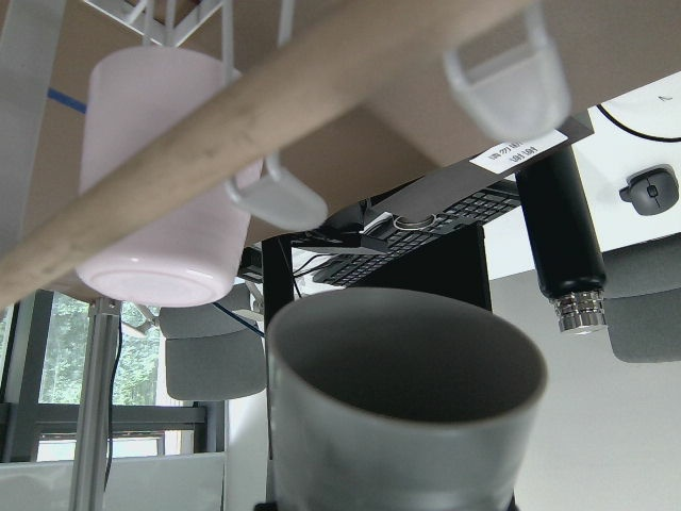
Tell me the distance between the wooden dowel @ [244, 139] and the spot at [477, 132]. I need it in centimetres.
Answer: 33.7 centimetres
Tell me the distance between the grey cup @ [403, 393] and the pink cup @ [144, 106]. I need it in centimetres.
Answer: 13.3 centimetres
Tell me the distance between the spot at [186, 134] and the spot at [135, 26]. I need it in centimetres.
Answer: 22.0 centimetres
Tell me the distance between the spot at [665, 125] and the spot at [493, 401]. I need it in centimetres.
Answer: 59.8 centimetres
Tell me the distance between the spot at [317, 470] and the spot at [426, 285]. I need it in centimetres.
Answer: 40.9 centimetres
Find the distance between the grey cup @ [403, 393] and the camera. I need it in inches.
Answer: 6.1 inches
